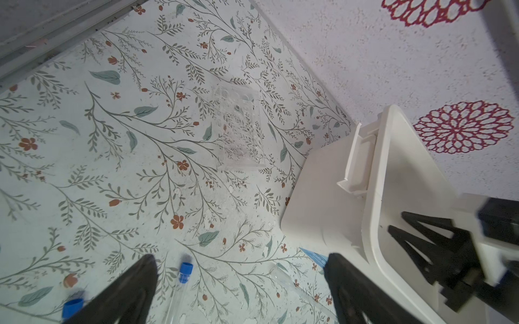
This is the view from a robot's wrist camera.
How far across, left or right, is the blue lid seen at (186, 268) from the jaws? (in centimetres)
7.2 centimetres to the left
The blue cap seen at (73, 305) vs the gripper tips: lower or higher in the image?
Lower
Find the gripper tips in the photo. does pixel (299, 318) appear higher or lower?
Lower
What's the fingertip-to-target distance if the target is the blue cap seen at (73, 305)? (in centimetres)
Roughly 20.8 centimetres
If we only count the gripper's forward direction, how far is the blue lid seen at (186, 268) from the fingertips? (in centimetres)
Roughly 9.1 centimetres
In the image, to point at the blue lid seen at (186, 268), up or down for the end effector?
Down
